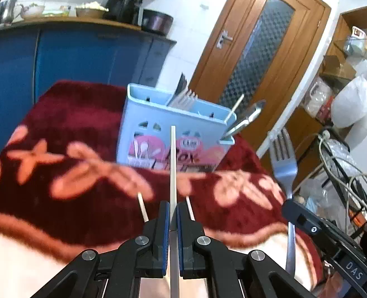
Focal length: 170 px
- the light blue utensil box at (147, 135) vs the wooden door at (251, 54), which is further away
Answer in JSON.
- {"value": "wooden door"}
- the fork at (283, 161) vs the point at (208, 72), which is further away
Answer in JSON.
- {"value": "point at (208, 72)"}
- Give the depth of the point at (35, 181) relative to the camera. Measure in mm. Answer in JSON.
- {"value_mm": 157}
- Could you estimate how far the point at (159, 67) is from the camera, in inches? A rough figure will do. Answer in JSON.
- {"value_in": 55}
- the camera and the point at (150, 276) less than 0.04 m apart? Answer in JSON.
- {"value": false}
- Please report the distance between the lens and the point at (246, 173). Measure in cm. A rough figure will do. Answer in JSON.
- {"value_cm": 36}
